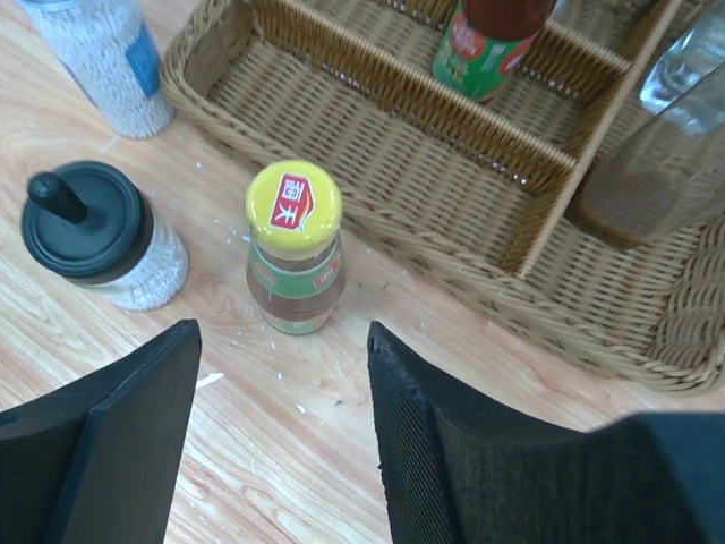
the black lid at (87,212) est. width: 6.4 cm
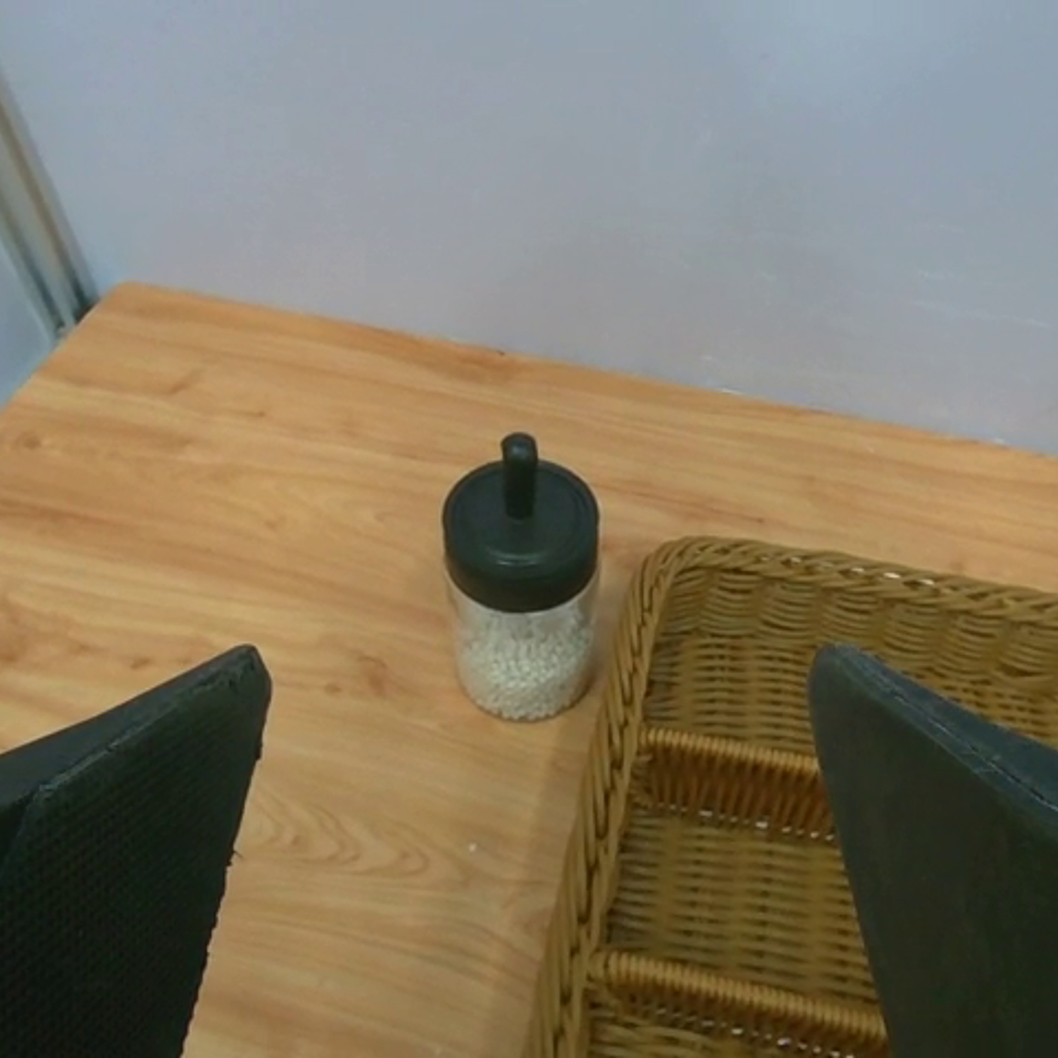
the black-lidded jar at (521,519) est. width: 5.8 cm
